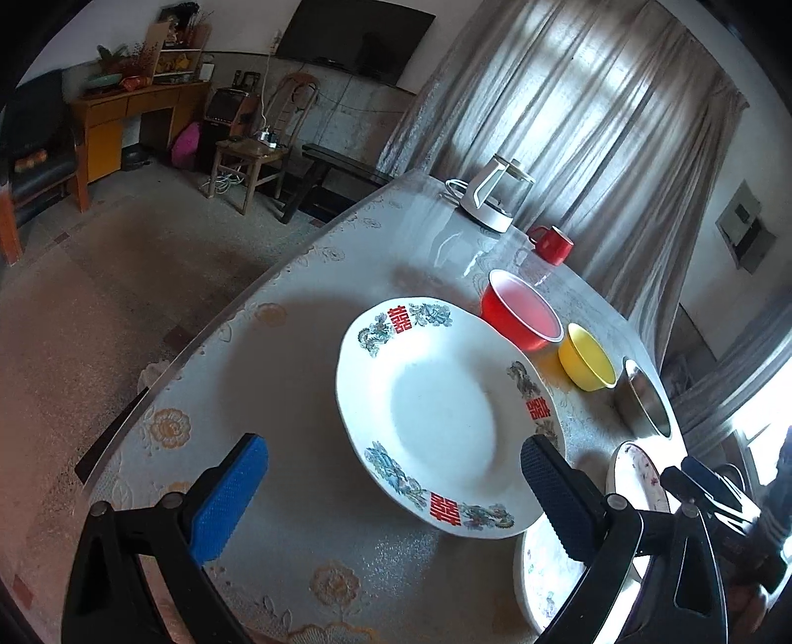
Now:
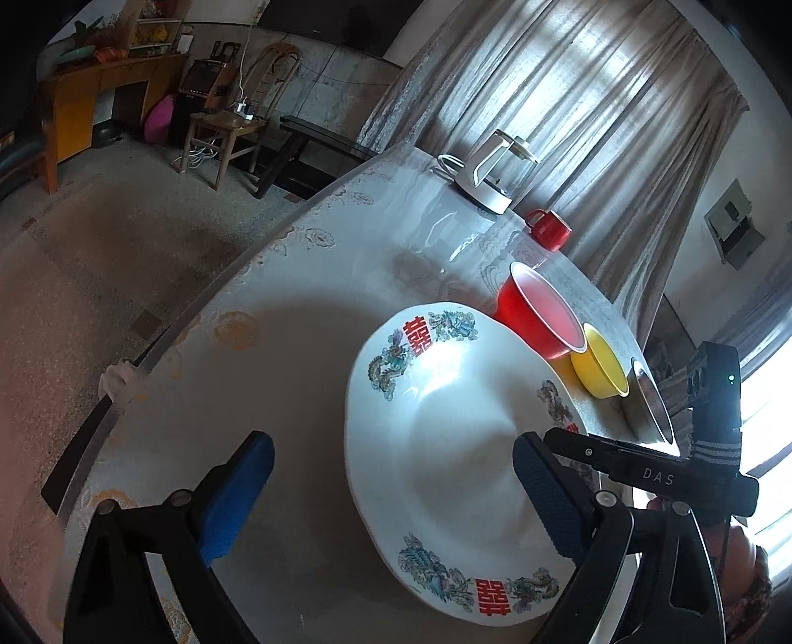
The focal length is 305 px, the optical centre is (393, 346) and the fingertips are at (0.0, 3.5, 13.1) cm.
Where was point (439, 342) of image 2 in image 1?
[418, 325]
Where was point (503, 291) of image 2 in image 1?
[485, 294]
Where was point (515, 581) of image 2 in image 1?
[470, 506]
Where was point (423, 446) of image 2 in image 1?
[401, 397]
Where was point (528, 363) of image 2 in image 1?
[498, 347]
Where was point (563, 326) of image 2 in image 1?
[540, 322]
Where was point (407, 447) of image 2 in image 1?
[387, 396]
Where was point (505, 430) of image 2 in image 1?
[475, 397]
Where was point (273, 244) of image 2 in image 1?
[298, 258]
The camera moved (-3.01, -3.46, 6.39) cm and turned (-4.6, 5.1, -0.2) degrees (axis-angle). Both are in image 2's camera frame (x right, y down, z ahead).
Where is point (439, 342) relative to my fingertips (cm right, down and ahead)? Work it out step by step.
In image 1: (418, 325)
Lens distortion: small
Without the rotation = (418, 325) rotated by (4.6, -5.1, 0.2) degrees = (391, 300)
Disparity in x = 391 − 439 = -48 px
Pixels from centre = 391 − 393 = -2 px
Depth = (focal length × move right − pixels from centre × move ahead) ÷ disparity = (305 × (-3.01) − (-2) × 6.39) ÷ (-48) = (-918.05 − (-12.78)) ÷ (-48) = -905.27 ÷ (-48) = 18.9 cm
Right of the camera = (x − centre x) × depth ÷ focal length = (439 − 393) × 18.9 ÷ 305 = 2.9 cm
Down from the camera = (y − centre y) × depth ÷ focal length = (342 − 346) × 18.9 ÷ 305 = -0.2 cm
From the fingertips = (right, down, depth) − fingertips = (2.9, -0.2, 18.9) − (0.0, 3.5, 13.1) = (2.9, -3.7, 5.8) cm
Is that point where the fingertips would close? no
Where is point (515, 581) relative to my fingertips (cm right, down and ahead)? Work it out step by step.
In image 1: (470, 506)
Lens distortion: too large to triangulate
Depth by eye ≈ 11.3 cm
Right of the camera ≈ 6.3 cm
Down from the camera ≈ 12.1 cm
From the fingertips = (right, down, depth) − fingertips = (6.3, 12.1, 11.3) − (0.0, 3.5, 13.1) = (6.3, 8.6, -1.8) cm
Is that point where the fingertips would close? no
